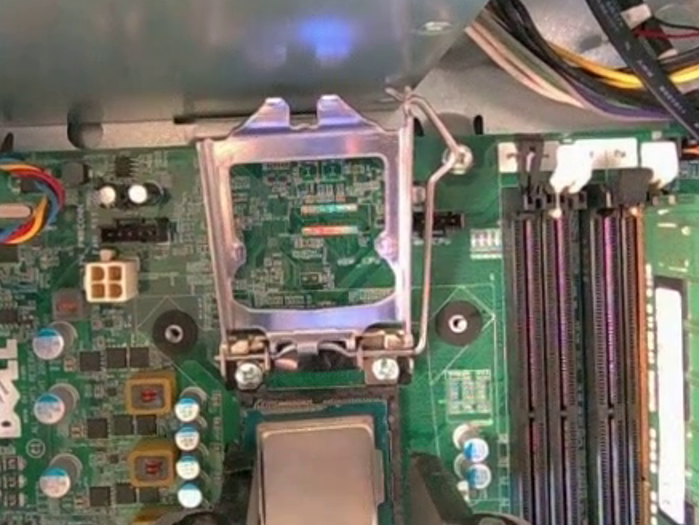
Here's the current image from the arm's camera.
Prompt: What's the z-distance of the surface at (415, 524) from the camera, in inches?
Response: 5.8

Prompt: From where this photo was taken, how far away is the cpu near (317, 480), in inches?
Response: 6.3

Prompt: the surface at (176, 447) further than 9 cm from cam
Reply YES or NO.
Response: YES

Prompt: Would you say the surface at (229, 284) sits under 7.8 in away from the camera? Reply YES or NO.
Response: YES

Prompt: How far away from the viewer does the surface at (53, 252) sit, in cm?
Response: 16.1

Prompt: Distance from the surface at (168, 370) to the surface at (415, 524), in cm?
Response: 7.1

